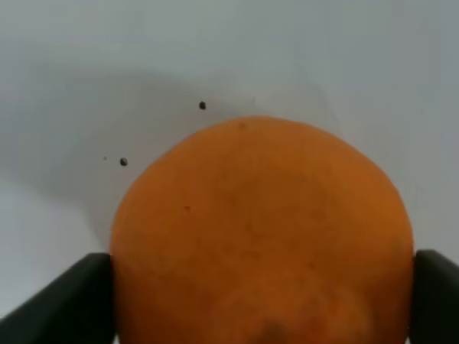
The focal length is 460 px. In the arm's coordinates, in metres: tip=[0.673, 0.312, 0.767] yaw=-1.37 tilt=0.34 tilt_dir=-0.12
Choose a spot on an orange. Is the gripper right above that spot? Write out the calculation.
Orange: at (260, 207)
Where the gripper would land: (261, 285)
Offset right in the picture ≈ -0.002 m
Offset up in the picture ≈ 0.022 m
Picture right, in the arm's axes = (cos(yaw), sin(yaw)) = (cos(-1.37), sin(-1.37)) = (0.199, -0.980)
Picture up, in the arm's axes = (-sin(yaw), cos(yaw)) = (0.980, 0.199)
Move = offset right × picture right + offset up × picture up = -0.002 × (0.199, -0.980) + 0.022 × (0.980, 0.199) = (0.021, 0.006) m
New position = tip + move = (0.673, 0.312) + (0.021, 0.006) = (0.694, 0.318) m
Length of the move = √(0.021² + 0.006²) = 0.022 m
Lined up (within 0.02 m)? 0.022 ≥ 0.02, so no
